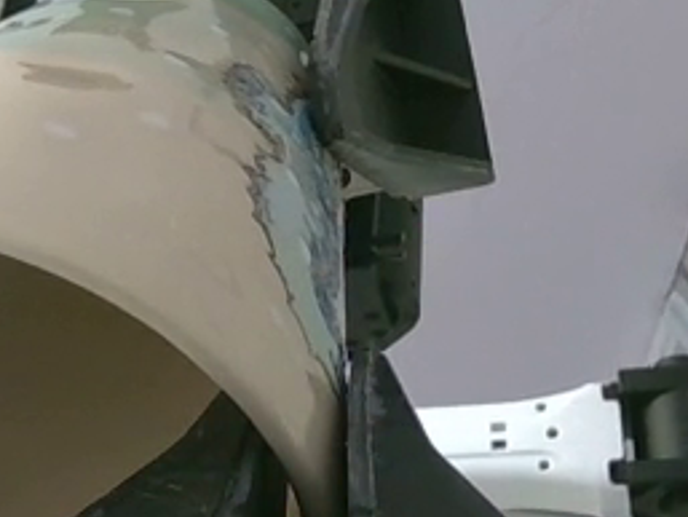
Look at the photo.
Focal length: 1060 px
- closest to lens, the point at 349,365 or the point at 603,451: point at 349,365
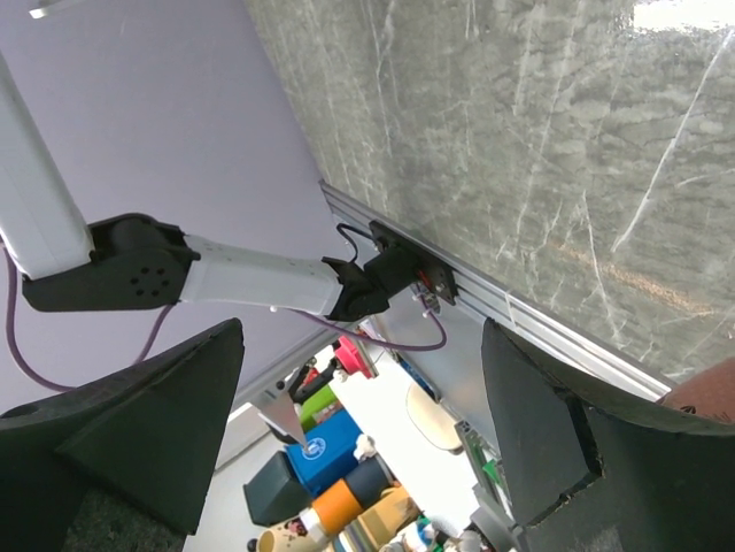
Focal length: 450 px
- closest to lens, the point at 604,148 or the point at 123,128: point at 604,148
